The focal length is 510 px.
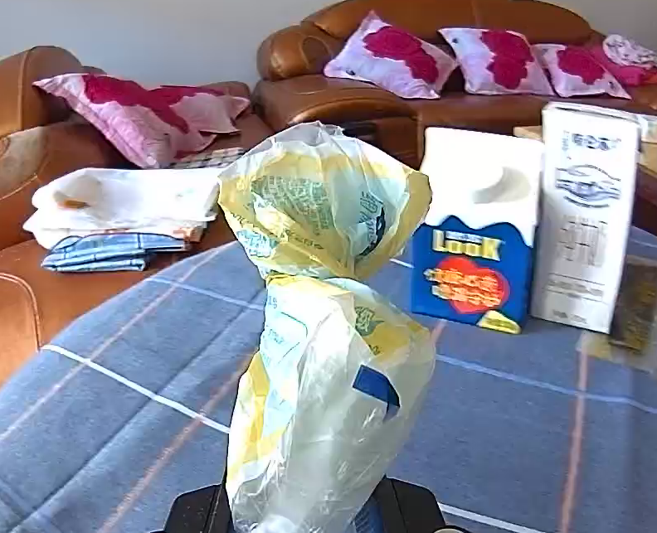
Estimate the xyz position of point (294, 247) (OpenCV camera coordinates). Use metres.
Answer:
(-0.008, -0.005, 0.125)

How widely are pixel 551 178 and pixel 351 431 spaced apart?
23.3 centimetres

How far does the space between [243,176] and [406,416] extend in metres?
0.091

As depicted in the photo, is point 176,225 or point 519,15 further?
point 519,15

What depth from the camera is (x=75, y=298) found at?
814 millimetres

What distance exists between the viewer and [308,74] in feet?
7.112

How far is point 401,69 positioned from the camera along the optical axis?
2000mm

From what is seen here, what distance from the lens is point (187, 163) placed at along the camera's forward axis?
1432 millimetres

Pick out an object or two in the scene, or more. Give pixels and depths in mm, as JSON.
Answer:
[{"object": "blue checked tablecloth", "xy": [635, 482], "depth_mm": 187}, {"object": "tall white carton", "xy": [586, 217], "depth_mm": 261}]

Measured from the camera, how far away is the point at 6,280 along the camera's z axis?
866 millimetres

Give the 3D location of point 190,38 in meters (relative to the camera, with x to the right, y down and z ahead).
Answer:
(-0.664, -1.154, 2.319)

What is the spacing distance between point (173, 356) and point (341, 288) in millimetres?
221

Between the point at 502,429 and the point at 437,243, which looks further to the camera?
the point at 437,243

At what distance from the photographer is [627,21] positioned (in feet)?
9.495

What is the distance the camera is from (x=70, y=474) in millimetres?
207

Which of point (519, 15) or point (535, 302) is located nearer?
point (535, 302)

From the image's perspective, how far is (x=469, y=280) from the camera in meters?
0.293

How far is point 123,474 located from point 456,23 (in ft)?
8.472
